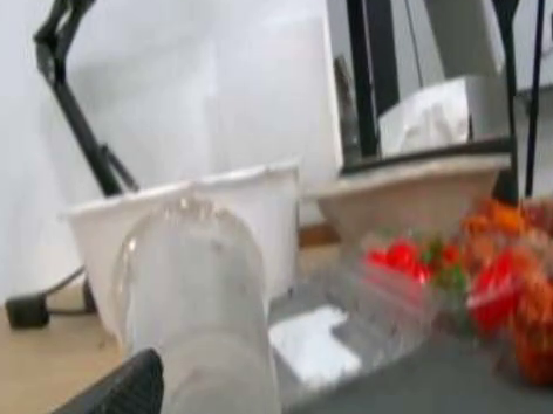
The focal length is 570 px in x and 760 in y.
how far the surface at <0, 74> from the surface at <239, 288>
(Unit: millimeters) I get 724 mm.
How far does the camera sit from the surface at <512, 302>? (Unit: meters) The surface at <512, 302> sits about 0.302 m away.
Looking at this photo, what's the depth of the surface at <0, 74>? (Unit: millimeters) About 863 mm from the camera.
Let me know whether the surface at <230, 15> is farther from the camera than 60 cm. yes
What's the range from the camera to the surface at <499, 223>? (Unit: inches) 17.1 in from the camera.
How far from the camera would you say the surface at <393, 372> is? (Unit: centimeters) Roughly 30.6 cm.
